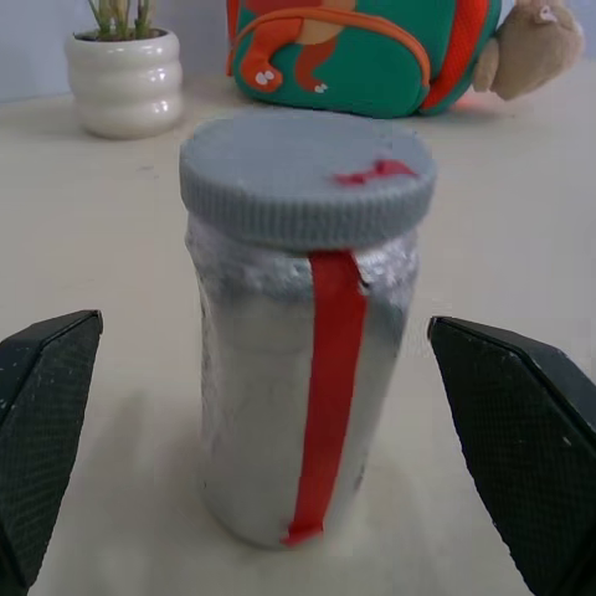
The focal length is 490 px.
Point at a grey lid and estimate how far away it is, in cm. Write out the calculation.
Position in the image: (260, 168)
Opposite edges: (180, 180), (435, 180)
Size in pixels = 435 - 180 = 255 px
Real size ≈ 4.2 cm
Depth = focal length · real size / size in pixels = 490 · 4.2 / 255 = 8.1 cm
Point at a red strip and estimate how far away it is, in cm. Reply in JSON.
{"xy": [339, 298], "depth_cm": 7.9}
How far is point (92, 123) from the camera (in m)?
0.434
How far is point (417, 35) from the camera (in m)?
0.414
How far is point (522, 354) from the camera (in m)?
0.074
